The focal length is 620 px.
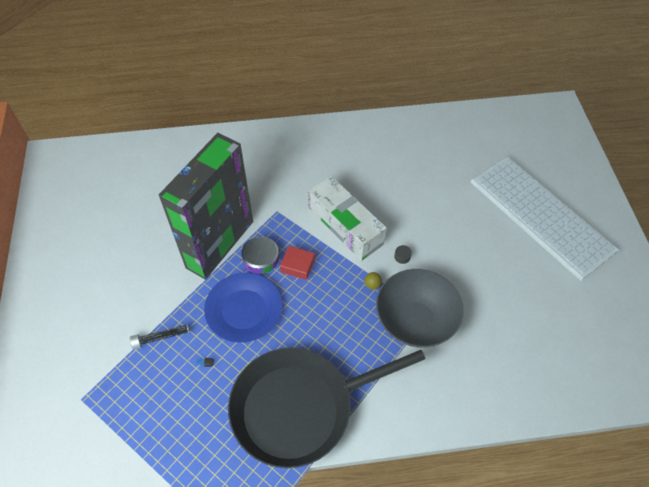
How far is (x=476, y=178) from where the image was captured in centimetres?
155.4

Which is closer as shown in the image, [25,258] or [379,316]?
[379,316]

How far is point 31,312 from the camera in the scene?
4.481 ft

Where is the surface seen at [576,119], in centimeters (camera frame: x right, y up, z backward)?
(68.6, 33.7, -168.3)

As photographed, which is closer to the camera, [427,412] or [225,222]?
[427,412]

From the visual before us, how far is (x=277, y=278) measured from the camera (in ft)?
4.64

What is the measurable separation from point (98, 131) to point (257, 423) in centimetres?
193.1

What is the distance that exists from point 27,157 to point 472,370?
1.23 meters

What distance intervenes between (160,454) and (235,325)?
11.88 inches

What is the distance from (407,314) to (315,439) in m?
0.34

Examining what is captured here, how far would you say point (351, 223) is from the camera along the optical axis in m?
1.41

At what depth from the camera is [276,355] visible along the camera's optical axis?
50.20 inches

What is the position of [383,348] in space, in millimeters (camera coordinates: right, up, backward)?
(126, -225, -1322)

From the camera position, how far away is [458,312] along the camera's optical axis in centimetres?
131.7

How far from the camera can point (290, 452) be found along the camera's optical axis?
1201 millimetres

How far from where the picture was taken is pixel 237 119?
2775mm

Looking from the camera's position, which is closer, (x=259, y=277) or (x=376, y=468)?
(x=259, y=277)
